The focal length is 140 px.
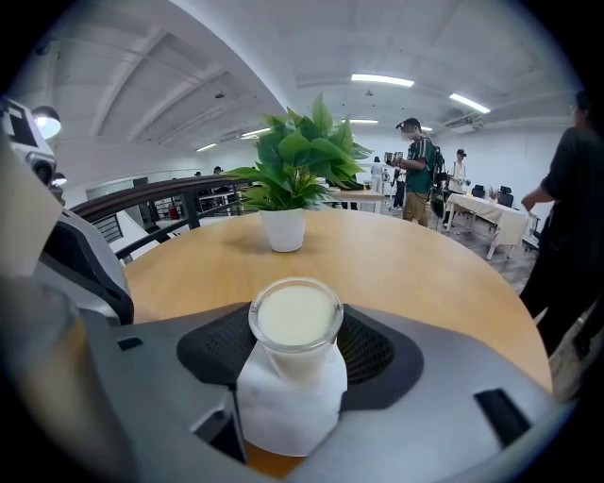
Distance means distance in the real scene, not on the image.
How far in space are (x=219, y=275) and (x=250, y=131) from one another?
6.216m

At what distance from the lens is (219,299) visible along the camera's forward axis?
0.189 meters

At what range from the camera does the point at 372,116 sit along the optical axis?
3952 millimetres

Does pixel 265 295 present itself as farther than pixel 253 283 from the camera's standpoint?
No

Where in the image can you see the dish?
(289, 419)

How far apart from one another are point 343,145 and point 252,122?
5741 mm

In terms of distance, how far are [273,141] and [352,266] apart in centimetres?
27.2

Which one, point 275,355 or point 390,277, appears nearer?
point 275,355

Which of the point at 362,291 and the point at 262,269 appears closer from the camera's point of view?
the point at 362,291

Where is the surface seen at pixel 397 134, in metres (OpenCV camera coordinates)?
(3.776, -3.986, 4.146)

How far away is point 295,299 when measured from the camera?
92 millimetres

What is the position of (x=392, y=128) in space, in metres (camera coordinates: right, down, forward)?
(3.540, -4.184, 4.115)

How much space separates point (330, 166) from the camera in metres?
0.192

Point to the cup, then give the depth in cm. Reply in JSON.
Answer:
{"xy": [294, 317], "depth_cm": 8.0}

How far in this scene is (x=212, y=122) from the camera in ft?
11.750

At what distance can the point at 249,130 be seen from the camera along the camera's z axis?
14.835 ft

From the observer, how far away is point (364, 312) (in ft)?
0.229

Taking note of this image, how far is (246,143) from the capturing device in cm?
469.7

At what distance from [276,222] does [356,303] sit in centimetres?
20.0
